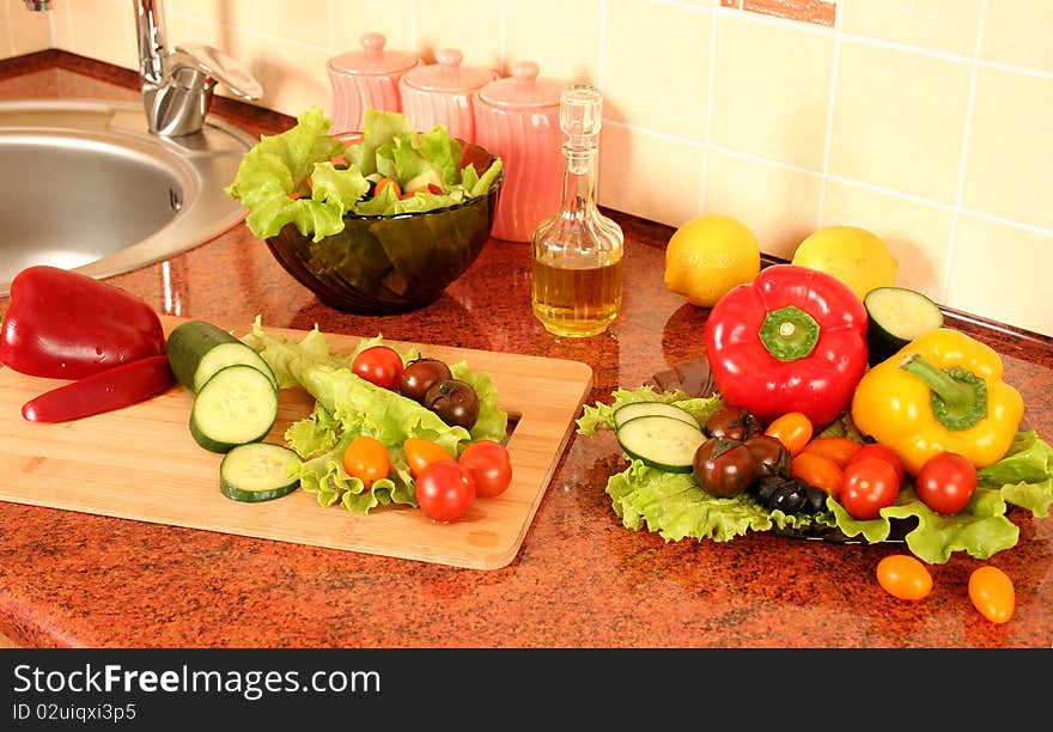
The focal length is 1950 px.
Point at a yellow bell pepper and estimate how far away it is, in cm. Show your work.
Position in the image: (939, 401)
Opposite edges: (852, 397), (1023, 404)
Span in the image = √((1023 - 852)² + (404 - 397)²) = 171 px
Physical span ≈ 10.6 cm
Depth = focal length · physical span / span in the image = 1950 · 10.6 / 171 = 120.9 cm
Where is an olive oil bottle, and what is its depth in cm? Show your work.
Position in the image: (578, 235)
Opposite edges: (576, 335), (583, 84)
Span in the image = √((583 - 576)² + (335 - 84)²) = 251 px
Physical span ≈ 18.1 cm
Depth = focal length · physical span / span in the image = 1950 · 18.1 / 251 = 140.6 cm
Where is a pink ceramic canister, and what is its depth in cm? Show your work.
Position in the image: (523, 147)
Opposite edges: (518, 63), (528, 241)
Span in the image = √((528 - 518)² + (241 - 63)²) = 178 px
Physical span ≈ 13.9 cm
Depth = focal length · physical span / span in the image = 1950 · 13.9 / 178 = 152.3 cm
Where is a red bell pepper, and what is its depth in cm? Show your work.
Position in the image: (789, 345)
Opposite edges: (706, 346), (865, 342)
Span in the image = √((865 - 706)² + (346 - 342)²) = 159 px
Physical span ≈ 10.3 cm
Depth = focal length · physical span / span in the image = 1950 · 10.3 / 159 = 126.3 cm
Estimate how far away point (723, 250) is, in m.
1.428
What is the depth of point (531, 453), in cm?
127.5
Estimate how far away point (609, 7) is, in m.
1.529
